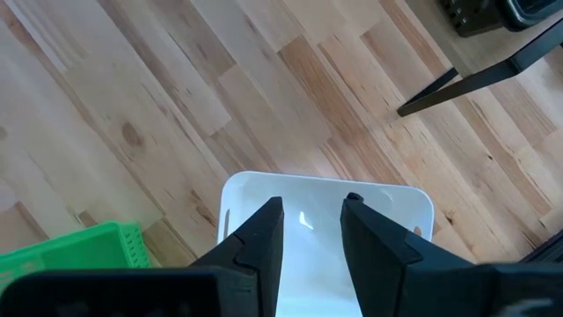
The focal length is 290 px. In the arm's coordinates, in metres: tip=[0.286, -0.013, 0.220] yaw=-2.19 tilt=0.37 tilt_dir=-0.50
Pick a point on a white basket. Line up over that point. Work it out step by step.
White basket: at (325, 224)
Where the gripper would land: (305, 176)
Gap right in the picture ≈ 0.025 m
Gap up in the picture ≈ -0.057 m
Picture right, in the arm's axes = (cos(yaw), sin(yaw)) = (cos(-2.19), sin(-2.19)) = (-0.580, -0.814)
Picture up, in the arm's axes = (-sin(yaw), cos(yaw)) = (0.814, -0.580)
Move = gap right × picture right + gap up × picture up = 0.025 × (-0.580, -0.814) + (-0.057) × (0.814, -0.580) = (-0.061, 0.013) m
New position = tip + move = (0.286, -0.013) + (-0.061, 0.013) = (0.225, 0.000) m
Length of the move = √((-0.061)² + 0.013²) = 0.062 m
Lined up to begin with (within 0.02 m)? 0.062 ≥ 0.02, so no
